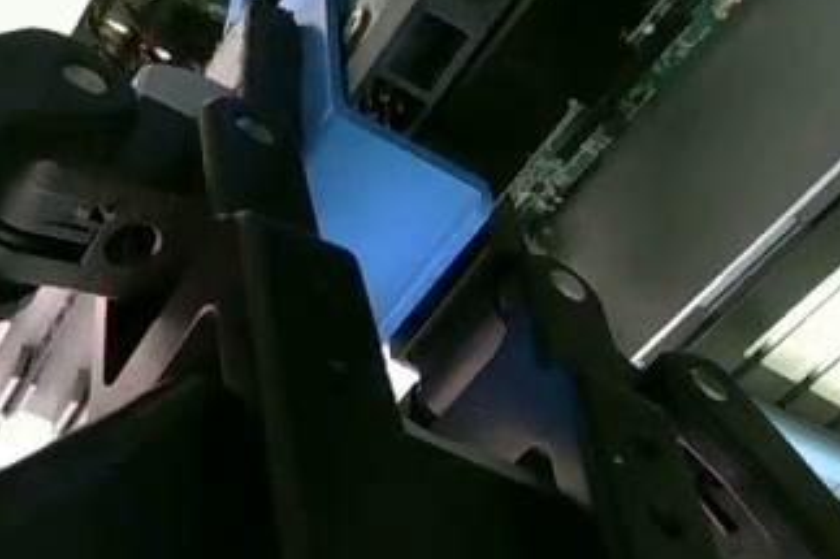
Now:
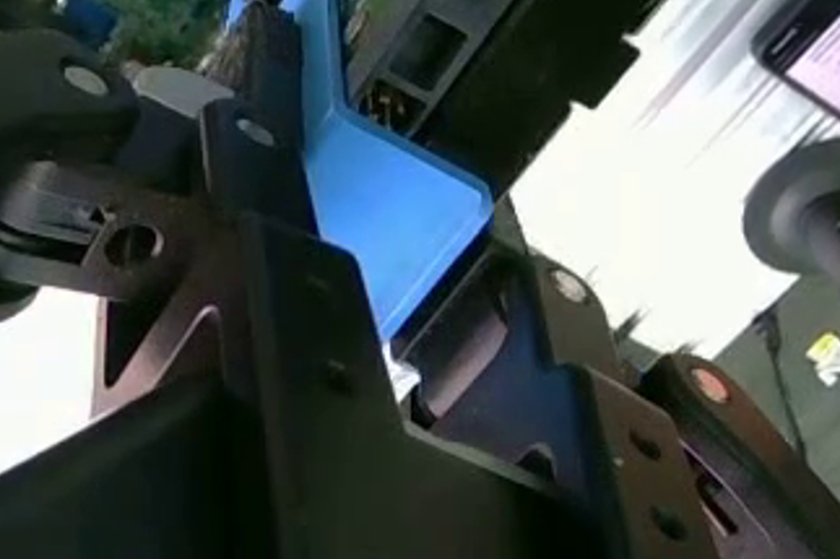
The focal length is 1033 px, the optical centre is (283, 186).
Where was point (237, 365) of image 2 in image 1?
on the gripper
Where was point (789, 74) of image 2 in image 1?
out of view
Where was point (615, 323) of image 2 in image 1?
[797, 377]
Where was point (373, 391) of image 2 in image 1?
on the gripper
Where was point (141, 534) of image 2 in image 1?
on the gripper
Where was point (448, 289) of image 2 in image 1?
moved
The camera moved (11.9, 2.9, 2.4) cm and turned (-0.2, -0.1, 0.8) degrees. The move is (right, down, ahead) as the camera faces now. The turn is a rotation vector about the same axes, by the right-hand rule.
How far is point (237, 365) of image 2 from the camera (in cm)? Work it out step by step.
Match in image 1: it moves with the camera, so can't triangulate
Depth: about 8.3 cm
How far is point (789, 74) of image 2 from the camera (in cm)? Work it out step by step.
Match in image 1: out of view, so can't triangulate
Depth: about 47.8 cm
